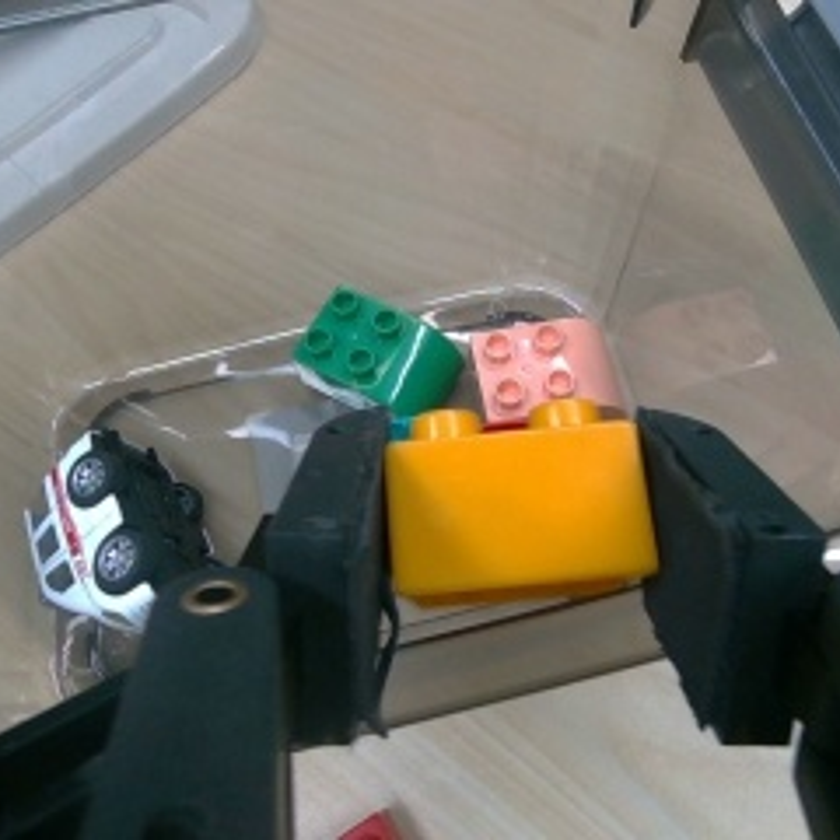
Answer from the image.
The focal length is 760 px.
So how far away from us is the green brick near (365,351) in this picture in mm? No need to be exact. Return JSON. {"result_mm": 243}
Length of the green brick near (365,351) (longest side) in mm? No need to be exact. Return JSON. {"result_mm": 51}
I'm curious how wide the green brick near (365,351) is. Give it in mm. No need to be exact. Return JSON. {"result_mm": 29}
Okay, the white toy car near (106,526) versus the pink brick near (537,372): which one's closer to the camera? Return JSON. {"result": "white toy car"}
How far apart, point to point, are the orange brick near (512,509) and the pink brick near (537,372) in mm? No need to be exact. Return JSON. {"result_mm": 149}
